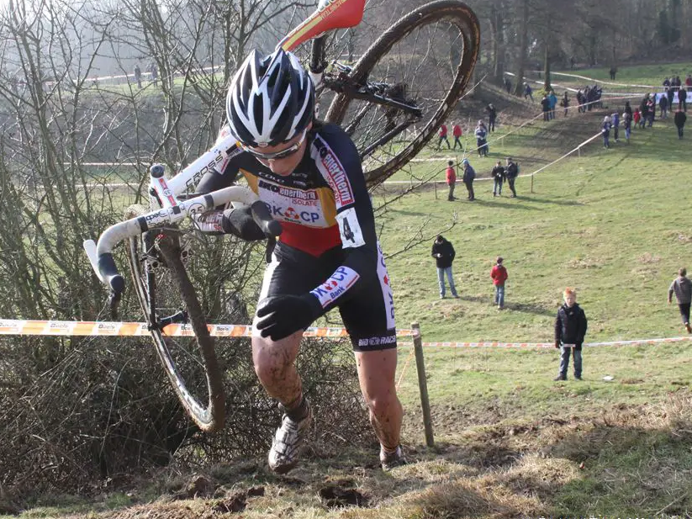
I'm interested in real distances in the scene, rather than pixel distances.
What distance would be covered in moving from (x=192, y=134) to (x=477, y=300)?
37.6 feet

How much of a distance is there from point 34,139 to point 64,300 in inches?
77.7

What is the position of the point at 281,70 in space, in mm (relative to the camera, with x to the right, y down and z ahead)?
(-400, -1167, 4706)

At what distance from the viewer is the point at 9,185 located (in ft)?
28.8

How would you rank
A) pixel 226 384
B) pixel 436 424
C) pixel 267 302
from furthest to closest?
1. pixel 436 424
2. pixel 226 384
3. pixel 267 302

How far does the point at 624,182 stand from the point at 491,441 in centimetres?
2521

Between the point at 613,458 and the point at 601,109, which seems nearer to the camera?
the point at 613,458

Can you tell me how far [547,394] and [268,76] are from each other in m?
8.44

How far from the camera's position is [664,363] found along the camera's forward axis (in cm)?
1331

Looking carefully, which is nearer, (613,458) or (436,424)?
(613,458)

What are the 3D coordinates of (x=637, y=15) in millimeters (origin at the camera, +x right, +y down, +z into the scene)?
(25024, -20928, 66105)

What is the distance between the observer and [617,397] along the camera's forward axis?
36.6 ft

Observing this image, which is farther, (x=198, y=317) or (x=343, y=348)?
(x=343, y=348)

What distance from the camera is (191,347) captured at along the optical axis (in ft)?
27.5

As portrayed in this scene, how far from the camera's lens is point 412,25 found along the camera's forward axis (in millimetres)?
6727

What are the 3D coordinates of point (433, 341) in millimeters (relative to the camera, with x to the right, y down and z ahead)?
(1913, 1785, 16849)

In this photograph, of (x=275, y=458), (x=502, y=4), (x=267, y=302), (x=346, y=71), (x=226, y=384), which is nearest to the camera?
(x=267, y=302)

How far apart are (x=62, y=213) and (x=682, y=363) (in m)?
10.2

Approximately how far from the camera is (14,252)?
881 centimetres

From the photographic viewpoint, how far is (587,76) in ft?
189

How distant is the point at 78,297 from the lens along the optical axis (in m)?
8.98

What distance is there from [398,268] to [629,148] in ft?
60.7

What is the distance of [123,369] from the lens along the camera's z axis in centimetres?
830
